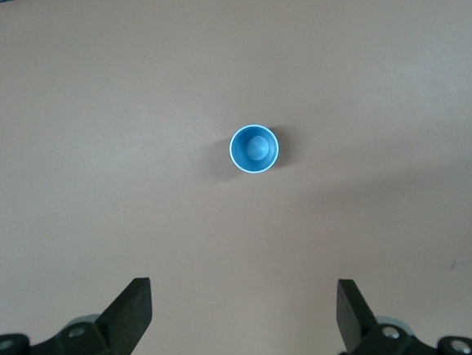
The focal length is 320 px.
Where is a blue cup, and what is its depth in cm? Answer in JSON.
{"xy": [255, 146], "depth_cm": 60.0}
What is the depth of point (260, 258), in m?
0.64
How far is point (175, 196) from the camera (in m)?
0.62
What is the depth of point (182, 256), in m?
0.63
